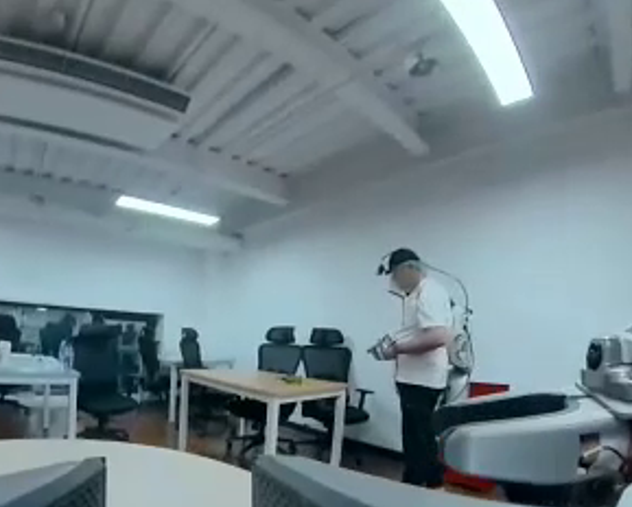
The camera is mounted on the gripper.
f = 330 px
Do you think the spot at pixel (267, 296) or the spot at pixel (342, 280) is closer to the camera?
(A) the spot at pixel (267, 296)
(B) the spot at pixel (342, 280)
(B) the spot at pixel (342, 280)
Depth reading at the spot at pixel (300, 116)?
(A) 297 centimeters
(B) 569 centimeters
(C) 1089 centimeters
(A) 297 centimeters
Tell me the distance from the viewpoint to the spot at pixel (197, 22).
(A) 184 centimeters
(B) 311 centimeters
(C) 525 centimeters
(A) 184 centimeters
